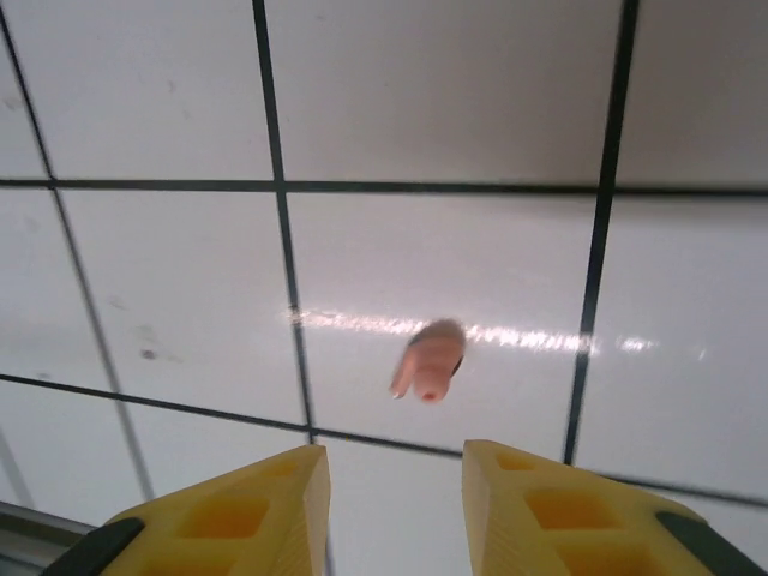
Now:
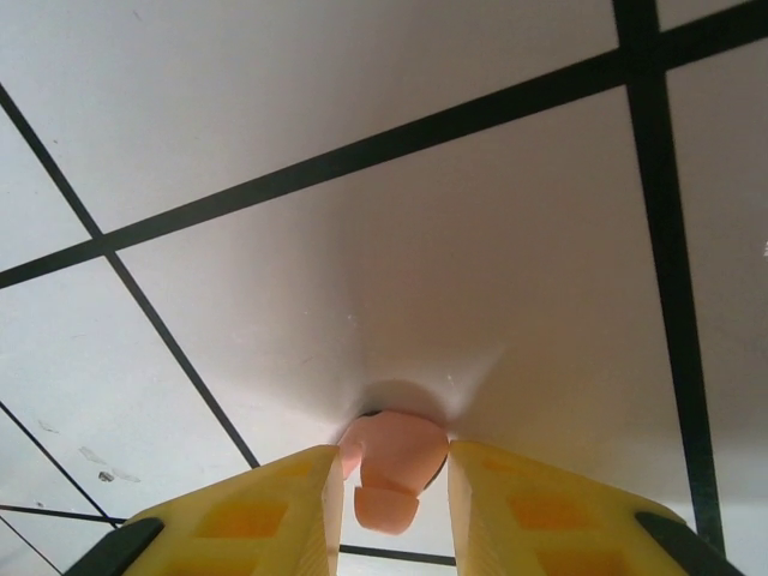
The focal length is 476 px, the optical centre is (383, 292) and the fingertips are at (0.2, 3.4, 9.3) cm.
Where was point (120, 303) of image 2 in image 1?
[265, 224]
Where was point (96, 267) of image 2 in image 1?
[263, 197]
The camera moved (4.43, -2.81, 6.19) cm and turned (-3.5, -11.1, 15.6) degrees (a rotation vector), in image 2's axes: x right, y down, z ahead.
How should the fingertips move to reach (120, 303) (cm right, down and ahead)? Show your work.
Match in image 1: (265, 224)
Lens distortion: small
Without the rotation = (265, 224) rotated by (3.5, 11.1, -15.6) degrees = (341, 218)
Disparity in x = 341 - 120 = 221 px
Pixels from centre = 341 - 383 = -42 px
Depth = (focal length * move right - pixels from centre * move ahead) / disparity = (476 * 4.43 - (-42) * 6.19) / 221 = (2108.68 - (-259.98)) / 221 = 2368.66 / 221 = 10.7 cm
Right of the camera = (x - centre x) * depth / focal length = (120 - 383) * 10.7 / 476 = -5.9 cm
Down from the camera = (y - centre y) * depth / focal length = (303 - 292) * 10.7 / 476 = 0.2 cm
From the fingertips = (right, down, depth) - fingertips = (-5.9, 0.2, 10.7) - (0.2, 3.4, 9.3) = (-6.1, -3.2, 1.4) cm
Would closing now pinch that exact spot? no
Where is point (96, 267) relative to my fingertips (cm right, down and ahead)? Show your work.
Match in image 1: (263, 197)
Lens distortion: small
Without the rotation = (263, 197) rotated by (3.5, 11.1, -15.6) degrees = (331, 193)
Disparity in x = 331 - 96 = 235 px
Pixels from centre = 331 - 383 = -52 px
Depth = (focal length * move right - pixels from centre * move ahead) / disparity = (476 * 4.43 - (-52) * 6.19) / 235 = (2108.68 - (-321.88)) / 235 = 2430.56 / 235 = 10.3 cm
Right of the camera = (x - centre x) * depth / focal length = (96 - 383) * 10.3 / 476 = -6.2 cm
Down from the camera = (y - centre y) * depth / focal length = (267 - 292) * 10.3 / 476 = -0.5 cm
From the fingertips = (right, down, depth) - fingertips = (-6.2, -0.5, 10.3) - (0.2, 3.4, 9.3) = (-6.4, -3.9, 1.0) cm
Would closing now pinch that exact spot? no
